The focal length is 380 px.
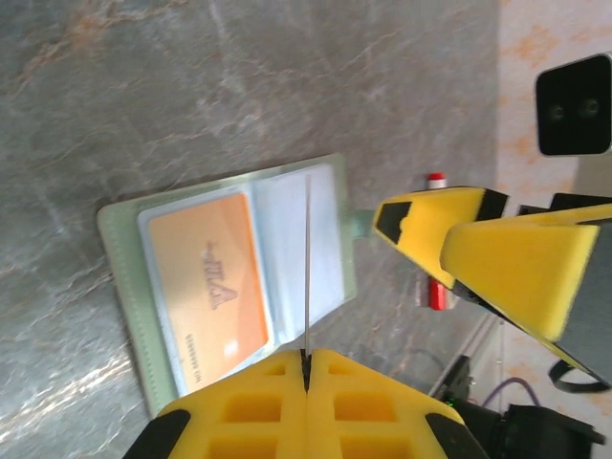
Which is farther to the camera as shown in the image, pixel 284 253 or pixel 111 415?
pixel 284 253

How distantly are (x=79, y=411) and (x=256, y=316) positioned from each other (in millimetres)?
88

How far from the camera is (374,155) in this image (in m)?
0.29

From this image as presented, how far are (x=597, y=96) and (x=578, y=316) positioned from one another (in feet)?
0.37

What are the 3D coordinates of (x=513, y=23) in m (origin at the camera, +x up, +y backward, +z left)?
(0.295, -0.530, -0.301)

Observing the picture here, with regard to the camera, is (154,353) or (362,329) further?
(362,329)

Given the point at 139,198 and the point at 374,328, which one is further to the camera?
the point at 374,328

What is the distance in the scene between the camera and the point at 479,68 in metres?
0.47

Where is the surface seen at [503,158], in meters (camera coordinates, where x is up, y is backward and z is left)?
(0.112, -0.580, -0.314)

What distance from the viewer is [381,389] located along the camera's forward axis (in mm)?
71

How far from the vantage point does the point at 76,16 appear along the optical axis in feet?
0.43

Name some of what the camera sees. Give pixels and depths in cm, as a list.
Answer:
- card holder (130, 277): 15.0 cm
- orange card (210, 292): 17.7 cm
- table (190, 85): 16.8 cm

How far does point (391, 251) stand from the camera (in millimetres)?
328

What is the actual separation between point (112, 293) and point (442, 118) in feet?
1.17

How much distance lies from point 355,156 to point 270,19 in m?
0.11

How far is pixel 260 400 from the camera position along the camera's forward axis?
7.1cm

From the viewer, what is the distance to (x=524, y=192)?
578 mm

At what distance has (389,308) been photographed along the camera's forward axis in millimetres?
335
